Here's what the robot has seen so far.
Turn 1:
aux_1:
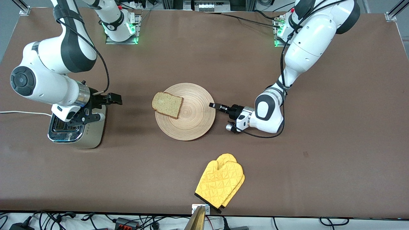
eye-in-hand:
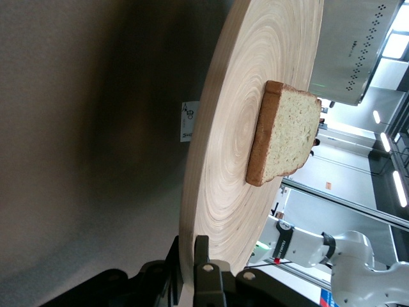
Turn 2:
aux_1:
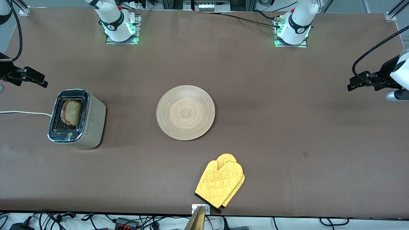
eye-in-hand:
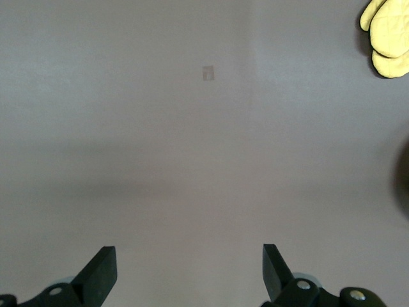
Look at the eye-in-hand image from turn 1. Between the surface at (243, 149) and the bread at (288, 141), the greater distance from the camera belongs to the bread at (288, 141).
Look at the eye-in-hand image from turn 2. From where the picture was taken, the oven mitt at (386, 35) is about 0.493 m away.
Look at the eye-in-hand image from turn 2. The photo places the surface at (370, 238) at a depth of 0.612 m.
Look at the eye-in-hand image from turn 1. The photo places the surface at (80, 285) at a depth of 0.105 m.
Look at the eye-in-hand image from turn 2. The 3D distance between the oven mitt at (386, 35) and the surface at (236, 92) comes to 0.318 m.
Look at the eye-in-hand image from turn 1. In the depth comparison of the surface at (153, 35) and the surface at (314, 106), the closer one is the surface at (153, 35).
